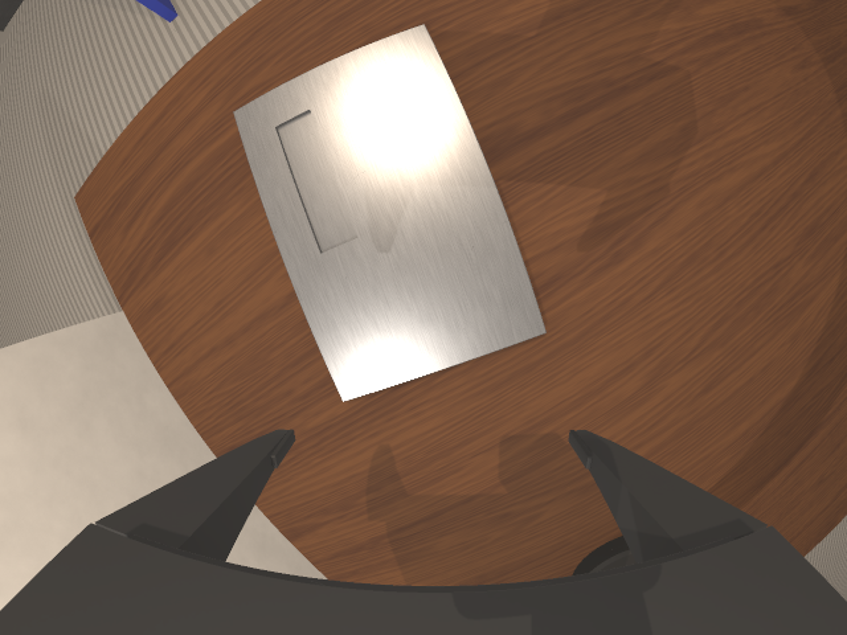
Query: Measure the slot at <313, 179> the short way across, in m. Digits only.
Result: 0.024
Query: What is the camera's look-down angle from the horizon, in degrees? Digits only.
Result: 78
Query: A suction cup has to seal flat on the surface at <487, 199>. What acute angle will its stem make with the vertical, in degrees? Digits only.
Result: 0
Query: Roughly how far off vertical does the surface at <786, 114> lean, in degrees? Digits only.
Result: 90
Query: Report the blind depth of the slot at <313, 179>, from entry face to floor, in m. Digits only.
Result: 0.004
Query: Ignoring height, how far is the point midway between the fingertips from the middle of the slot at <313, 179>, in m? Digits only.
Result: 0.122
